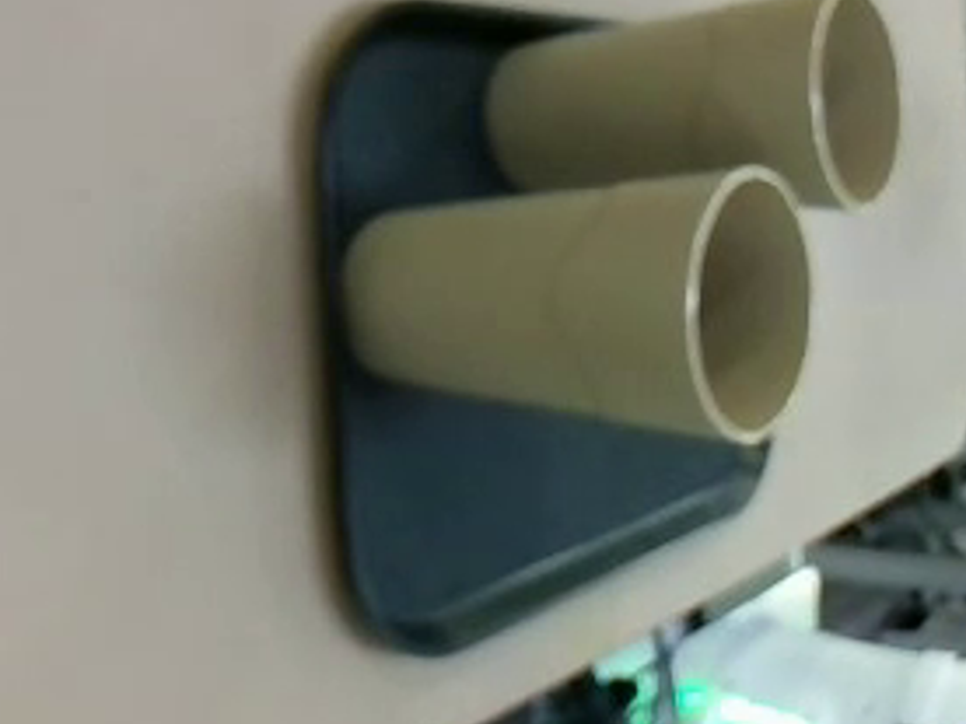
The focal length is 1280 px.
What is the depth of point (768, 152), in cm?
44.5
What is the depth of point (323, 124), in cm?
45.9
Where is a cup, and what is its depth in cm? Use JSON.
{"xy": [631, 302], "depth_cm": 37.6}
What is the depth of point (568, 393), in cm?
41.3
